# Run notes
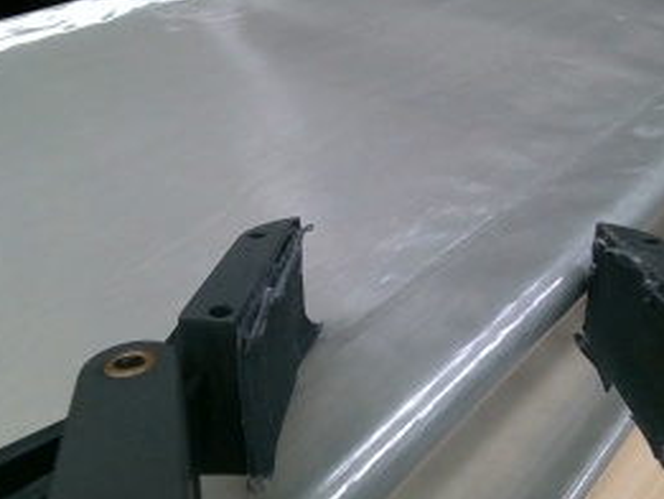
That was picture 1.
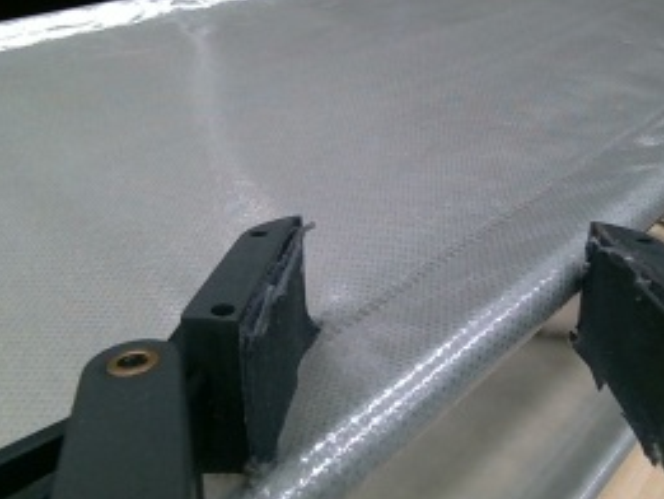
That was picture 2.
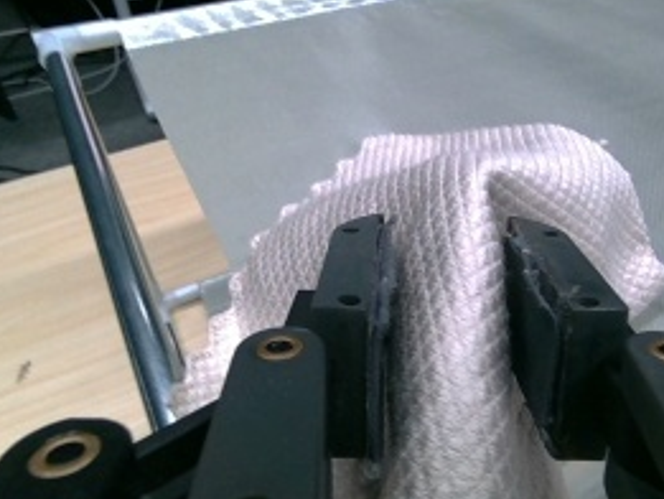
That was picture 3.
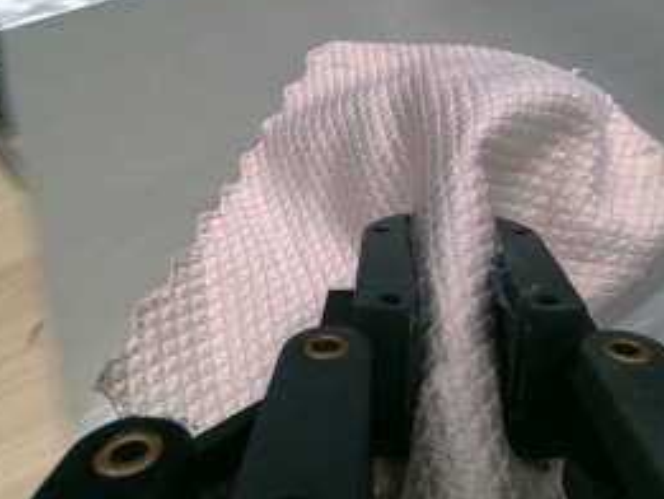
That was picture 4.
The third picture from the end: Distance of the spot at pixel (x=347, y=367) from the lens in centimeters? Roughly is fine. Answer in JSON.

{"answer_cm": 10}

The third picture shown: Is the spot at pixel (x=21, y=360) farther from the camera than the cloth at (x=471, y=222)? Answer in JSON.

{"answer": true}

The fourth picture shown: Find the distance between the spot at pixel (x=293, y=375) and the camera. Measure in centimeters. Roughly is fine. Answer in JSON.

{"answer_cm": 7}

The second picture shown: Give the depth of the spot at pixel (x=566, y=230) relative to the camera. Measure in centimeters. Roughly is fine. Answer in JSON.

{"answer_cm": 14}

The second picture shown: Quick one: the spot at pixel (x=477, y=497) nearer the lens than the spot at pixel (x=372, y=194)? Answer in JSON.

{"answer": false}

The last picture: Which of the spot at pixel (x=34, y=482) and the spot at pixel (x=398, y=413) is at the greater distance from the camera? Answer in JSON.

{"answer": "spot at pixel (x=34, y=482)"}

